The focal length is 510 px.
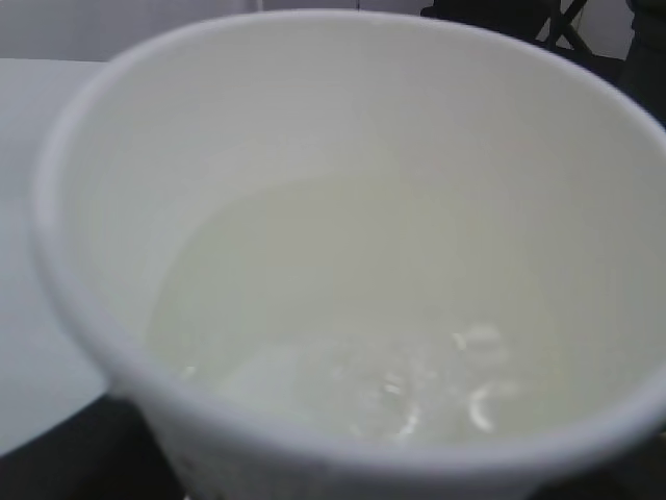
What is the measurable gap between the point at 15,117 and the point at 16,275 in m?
0.229

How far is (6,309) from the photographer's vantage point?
0.884 feet

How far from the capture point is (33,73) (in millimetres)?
541

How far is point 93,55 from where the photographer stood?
709 mm

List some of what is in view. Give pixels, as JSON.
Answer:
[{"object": "cup", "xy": [342, 126]}]

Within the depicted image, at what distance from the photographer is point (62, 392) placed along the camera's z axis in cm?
23.3

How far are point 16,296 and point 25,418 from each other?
0.270 feet

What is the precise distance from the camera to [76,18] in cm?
68.9

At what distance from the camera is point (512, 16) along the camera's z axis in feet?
3.619

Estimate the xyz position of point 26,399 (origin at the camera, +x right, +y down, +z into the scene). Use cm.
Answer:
(-13.5, 7.3, 22.8)

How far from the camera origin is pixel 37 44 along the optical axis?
2.229 feet

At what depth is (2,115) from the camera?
456mm

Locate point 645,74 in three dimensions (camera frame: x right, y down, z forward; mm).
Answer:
(212, -107, 350)
